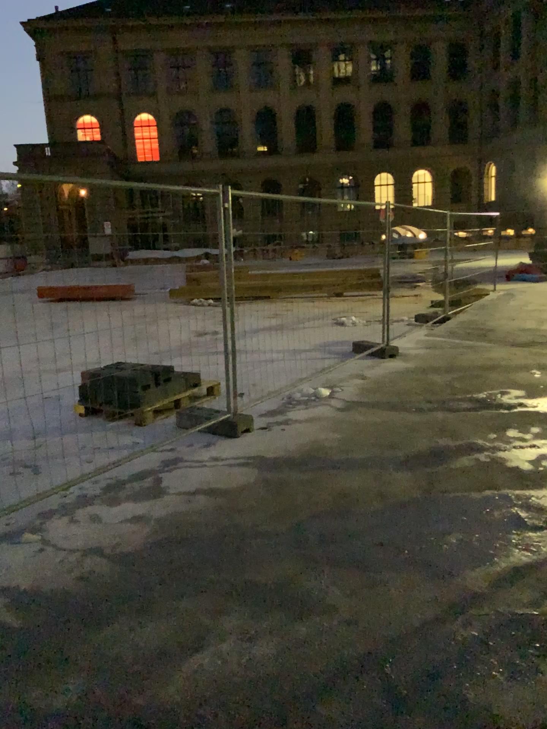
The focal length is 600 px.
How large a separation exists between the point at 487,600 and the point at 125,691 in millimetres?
1517

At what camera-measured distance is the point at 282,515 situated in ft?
11.4

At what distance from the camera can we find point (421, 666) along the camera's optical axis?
2.21 meters

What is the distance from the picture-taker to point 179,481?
3.98 m

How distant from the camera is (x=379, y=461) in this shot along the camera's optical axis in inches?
166

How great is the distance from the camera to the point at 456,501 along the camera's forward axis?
3.56 meters

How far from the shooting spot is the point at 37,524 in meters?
3.40

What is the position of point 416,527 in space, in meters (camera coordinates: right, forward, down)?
(0.78, 3.27, 0.92)

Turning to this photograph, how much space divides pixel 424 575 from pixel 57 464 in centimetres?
265

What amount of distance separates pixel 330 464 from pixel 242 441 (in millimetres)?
794

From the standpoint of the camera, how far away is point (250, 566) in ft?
9.62

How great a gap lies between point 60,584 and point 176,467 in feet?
4.82

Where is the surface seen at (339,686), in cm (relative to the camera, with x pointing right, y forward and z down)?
(24, 214, 117)

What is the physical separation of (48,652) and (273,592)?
37.5 inches

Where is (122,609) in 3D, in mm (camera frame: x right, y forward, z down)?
(-647, 2607, 1094)

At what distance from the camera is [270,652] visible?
2316mm

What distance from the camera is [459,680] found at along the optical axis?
7.03 ft

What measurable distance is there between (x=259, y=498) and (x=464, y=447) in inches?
65.8
